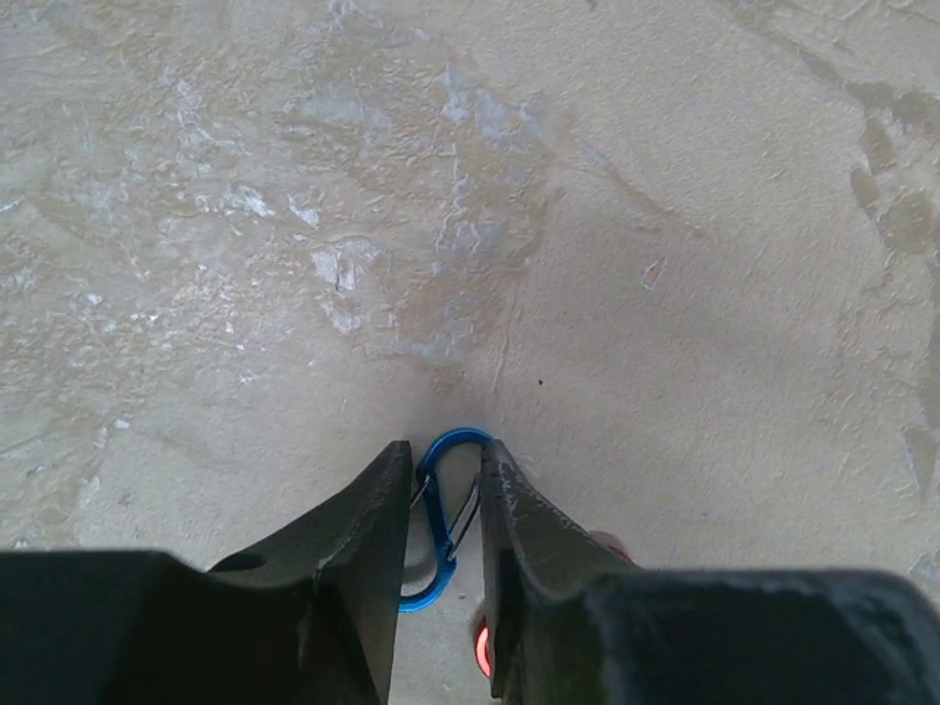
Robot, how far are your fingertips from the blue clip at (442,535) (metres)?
0.025 metres.

